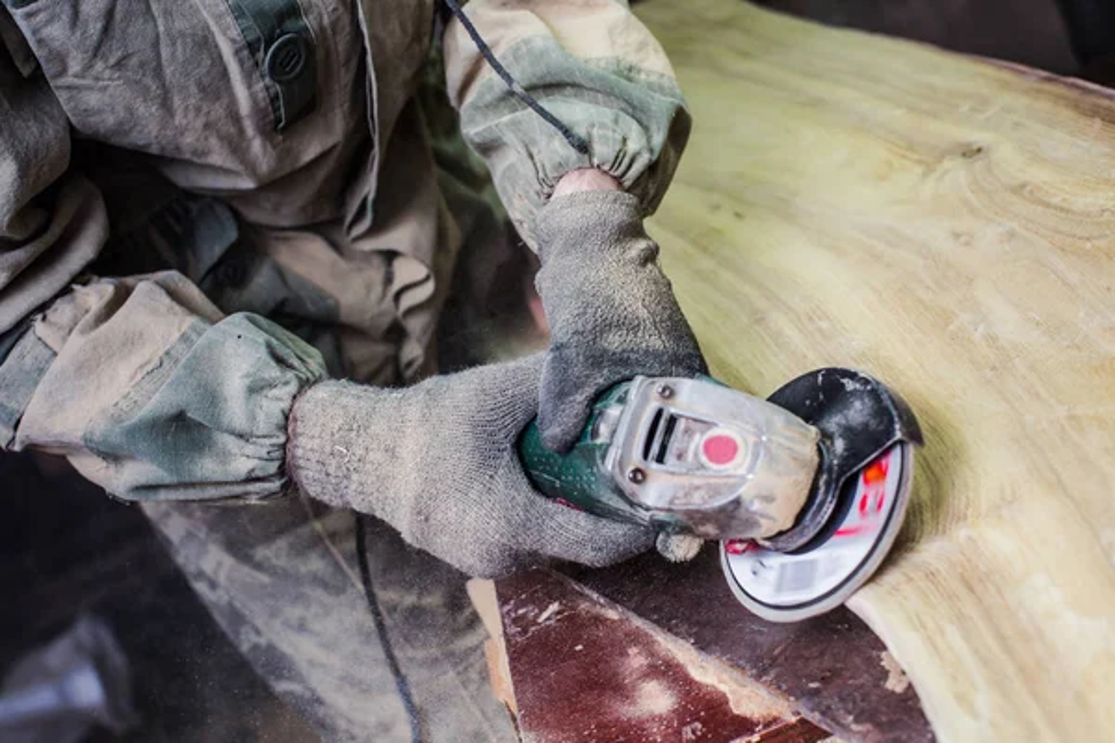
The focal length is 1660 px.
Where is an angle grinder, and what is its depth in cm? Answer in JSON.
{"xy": [749, 476], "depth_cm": 90.3}
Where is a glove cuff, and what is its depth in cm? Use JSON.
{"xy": [329, 441], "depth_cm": 107.2}
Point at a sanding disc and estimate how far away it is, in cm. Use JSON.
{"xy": [829, 550], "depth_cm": 93.6}
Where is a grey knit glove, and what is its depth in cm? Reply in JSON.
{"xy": [446, 469], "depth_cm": 103.5}
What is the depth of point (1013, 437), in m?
1.001
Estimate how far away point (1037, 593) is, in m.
0.930
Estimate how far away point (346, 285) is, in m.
1.325
